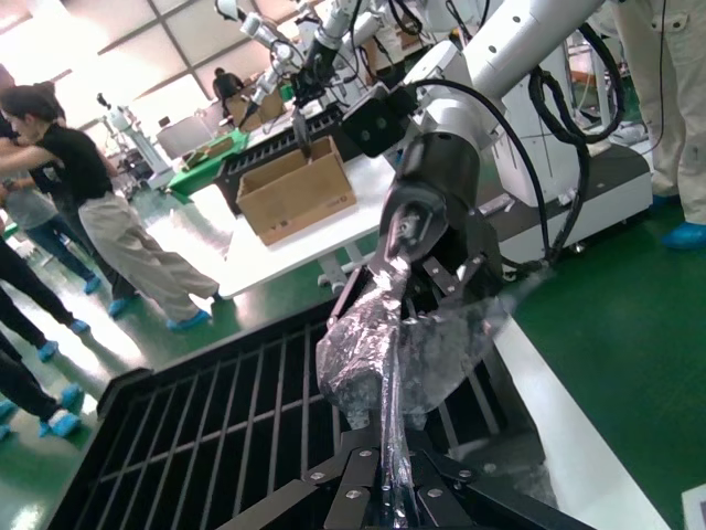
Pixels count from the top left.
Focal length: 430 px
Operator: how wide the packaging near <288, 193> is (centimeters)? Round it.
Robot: 30 centimeters
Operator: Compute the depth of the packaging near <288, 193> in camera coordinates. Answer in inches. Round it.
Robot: 48 inches
